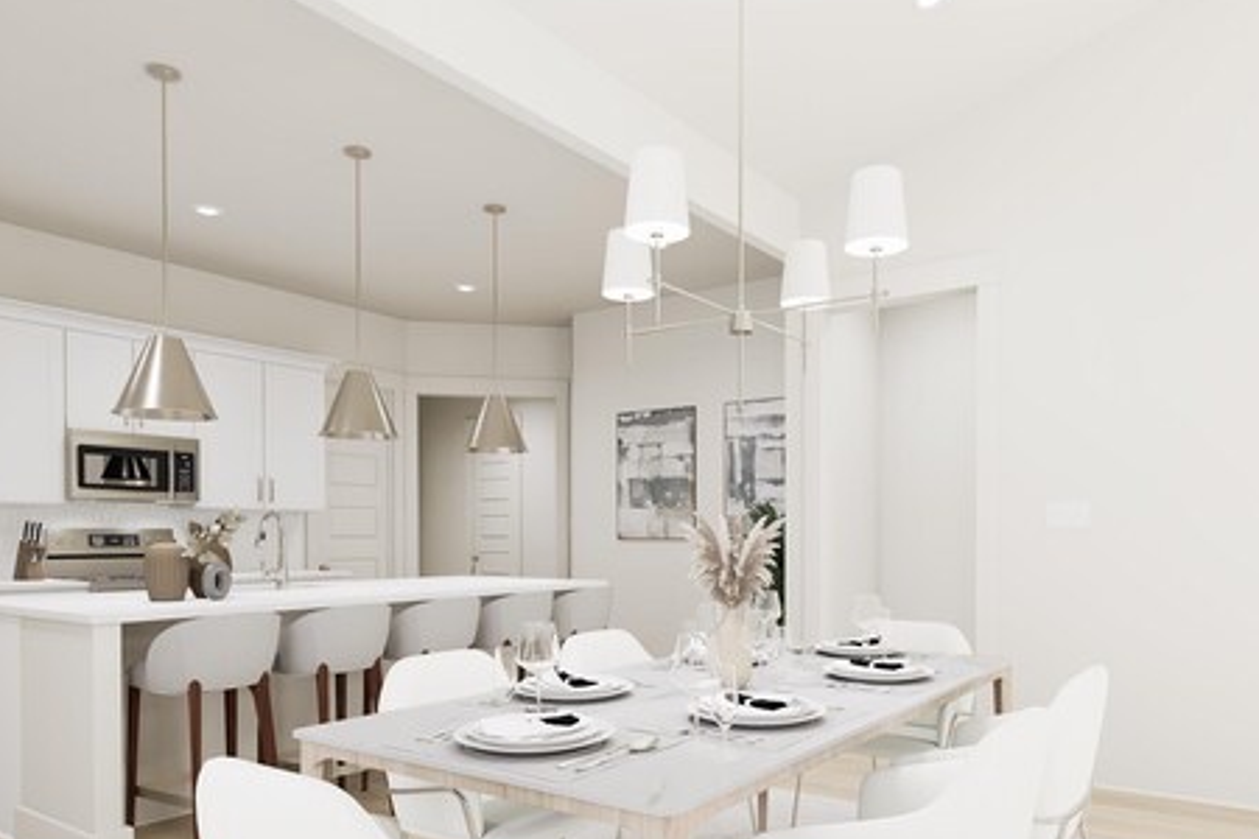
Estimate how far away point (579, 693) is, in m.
2.20
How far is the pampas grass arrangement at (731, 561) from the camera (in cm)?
203.3
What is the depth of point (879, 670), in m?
2.48
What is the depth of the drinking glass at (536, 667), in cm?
199.3
